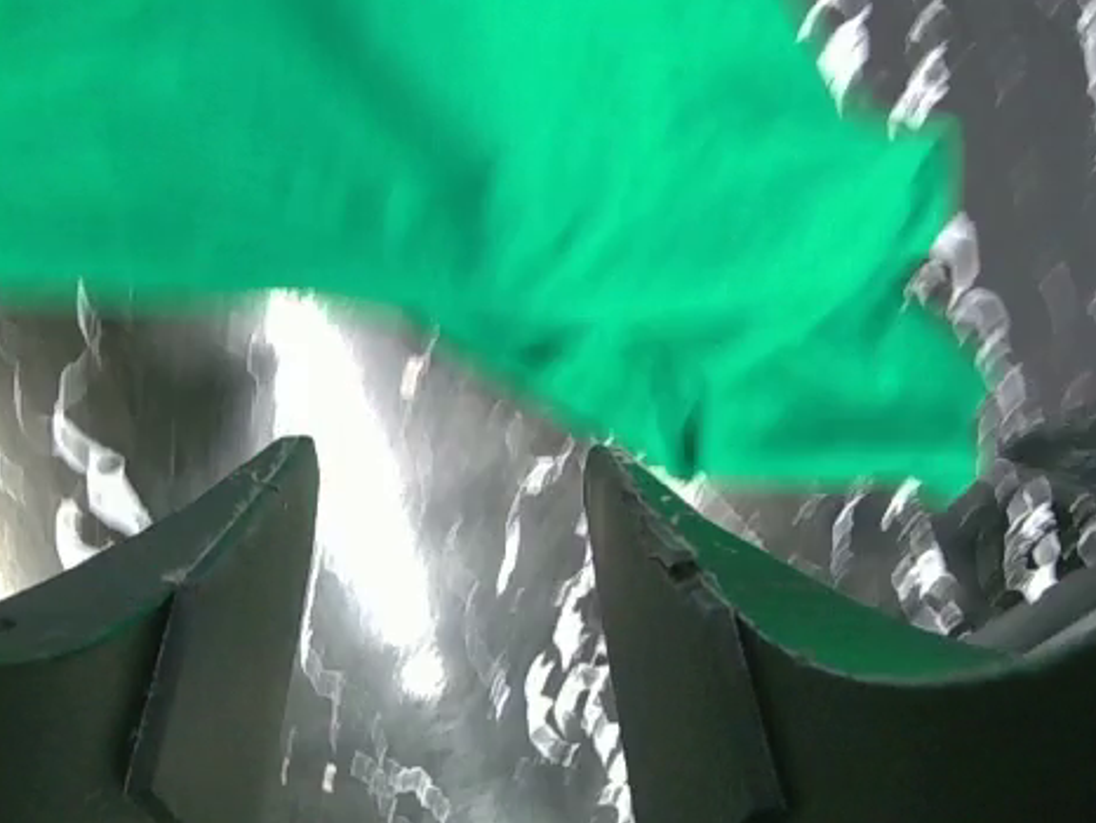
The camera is 286mm above the tabletop.
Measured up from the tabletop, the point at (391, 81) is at 38mm.
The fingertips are 148mm off the tabletop.
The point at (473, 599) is 0mm above the tabletop.
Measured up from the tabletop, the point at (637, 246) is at 51mm.
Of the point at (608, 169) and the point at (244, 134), the point at (244, 134) is lower.
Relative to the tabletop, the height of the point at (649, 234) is 50mm.
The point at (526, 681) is 0mm above the tabletop.
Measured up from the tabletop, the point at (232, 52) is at 23mm.
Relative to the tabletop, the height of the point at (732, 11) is 26mm.
